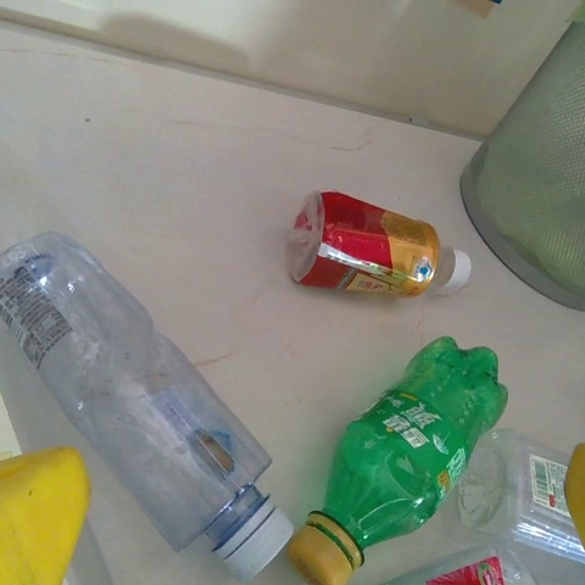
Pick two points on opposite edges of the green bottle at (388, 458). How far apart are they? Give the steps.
Actual size: about 5.7 cm
Endpoints: (347, 430), (444, 496)
Size in pixels = sqrt((444 - 347)^2 + (496 - 430)^2) = 117 px
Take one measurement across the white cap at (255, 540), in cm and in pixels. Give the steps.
Actual size: about 1.8 cm
Endpoints: (242, 526), (272, 557)
Size in pixels = sqrt((272 - 242)^2 + (557 - 526)^2) = 43 px
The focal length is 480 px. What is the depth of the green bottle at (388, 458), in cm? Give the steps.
Depth = focal length * actual size / size in pixels = 480 * 5.7 / 117 = 23.4 cm
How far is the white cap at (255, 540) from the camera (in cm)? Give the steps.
Depth = focal length * actual size / size in pixels = 480 * 1.8 / 43 = 20.1 cm
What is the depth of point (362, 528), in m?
0.22
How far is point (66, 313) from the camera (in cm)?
21.0
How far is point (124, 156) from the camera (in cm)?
34.0
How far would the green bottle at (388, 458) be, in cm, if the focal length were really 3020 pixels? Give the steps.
Depth = focal length * actual size / size in pixels = 3020 * 5.7 / 117 = 147.1 cm
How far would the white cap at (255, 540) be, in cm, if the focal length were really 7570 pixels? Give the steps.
Depth = focal length * actual size / size in pixels = 7570 * 1.8 / 43 = 316.9 cm
